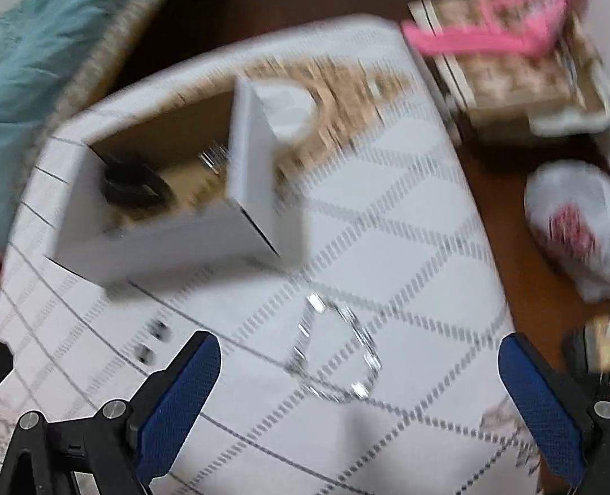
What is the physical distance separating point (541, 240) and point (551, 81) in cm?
33.8

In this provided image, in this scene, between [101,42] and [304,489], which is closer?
[304,489]

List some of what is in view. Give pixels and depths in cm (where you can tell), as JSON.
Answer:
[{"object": "white plastic bag", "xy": [588, 226], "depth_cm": 42.6}, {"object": "pink plush toy", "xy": [531, 38]}, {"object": "silver chain bracelet", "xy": [336, 356]}, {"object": "box", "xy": [175, 221], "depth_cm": 19.9}]

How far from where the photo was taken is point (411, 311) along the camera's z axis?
210 millimetres

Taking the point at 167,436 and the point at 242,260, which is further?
the point at 242,260

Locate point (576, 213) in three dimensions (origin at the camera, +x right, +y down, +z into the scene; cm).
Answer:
(45.1, -5.5, 45.2)

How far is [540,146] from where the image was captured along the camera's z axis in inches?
27.42

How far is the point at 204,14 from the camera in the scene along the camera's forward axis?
148.2 cm

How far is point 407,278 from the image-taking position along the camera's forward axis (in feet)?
0.717

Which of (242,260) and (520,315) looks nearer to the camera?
(242,260)

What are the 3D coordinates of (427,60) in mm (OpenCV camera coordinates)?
(259, -419, 660)

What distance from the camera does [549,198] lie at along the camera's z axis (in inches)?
21.08

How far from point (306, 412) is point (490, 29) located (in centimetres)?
84.2

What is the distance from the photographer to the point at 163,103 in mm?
382

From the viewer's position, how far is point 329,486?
176 millimetres

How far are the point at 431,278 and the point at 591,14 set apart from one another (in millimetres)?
750

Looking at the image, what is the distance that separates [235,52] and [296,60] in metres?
0.100

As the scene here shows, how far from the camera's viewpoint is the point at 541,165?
67.8cm
